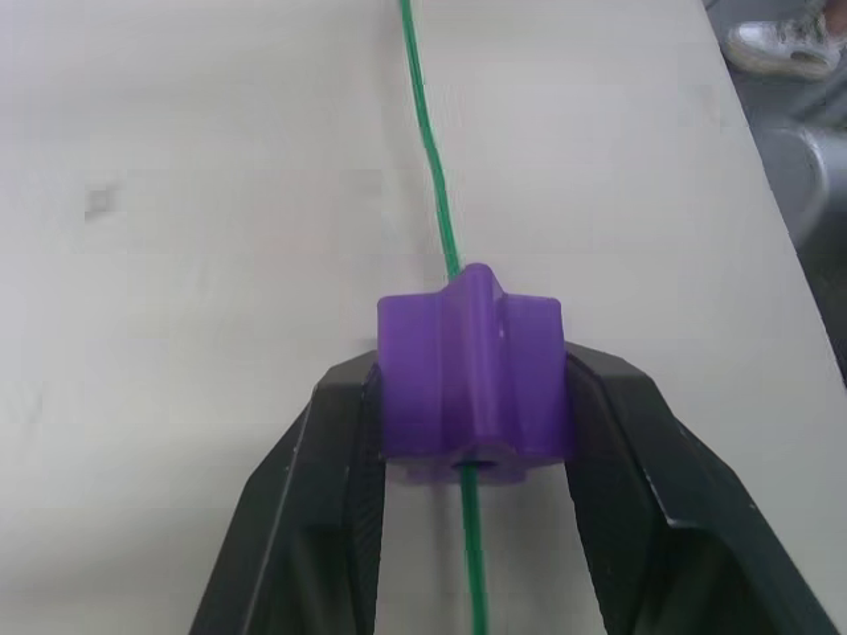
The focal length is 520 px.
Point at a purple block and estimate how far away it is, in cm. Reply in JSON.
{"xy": [471, 353], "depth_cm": 7.9}
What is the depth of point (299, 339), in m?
0.104
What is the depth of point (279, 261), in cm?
11.1
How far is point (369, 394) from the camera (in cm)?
7.8
